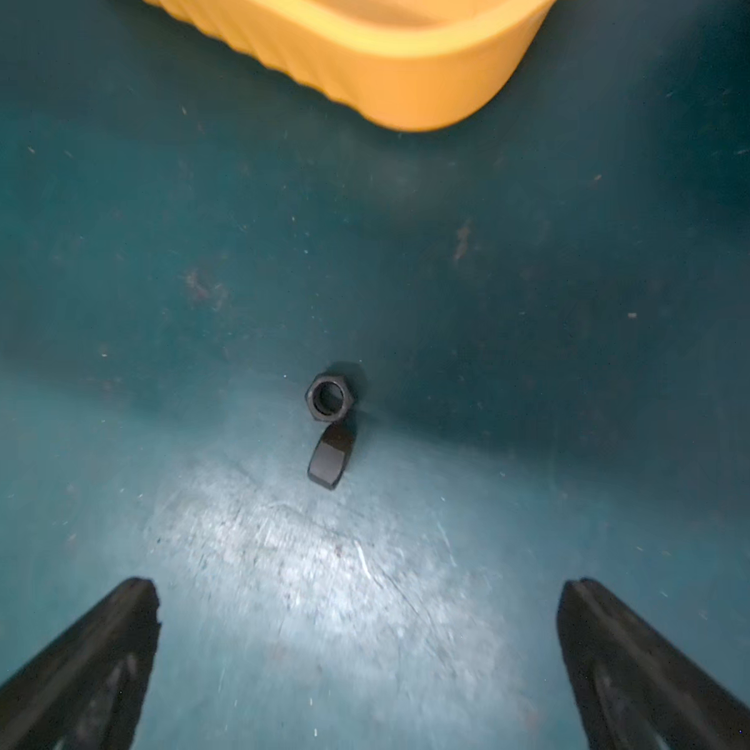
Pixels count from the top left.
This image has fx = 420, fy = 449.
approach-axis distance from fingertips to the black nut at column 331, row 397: 4 inches
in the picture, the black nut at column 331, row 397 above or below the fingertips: above
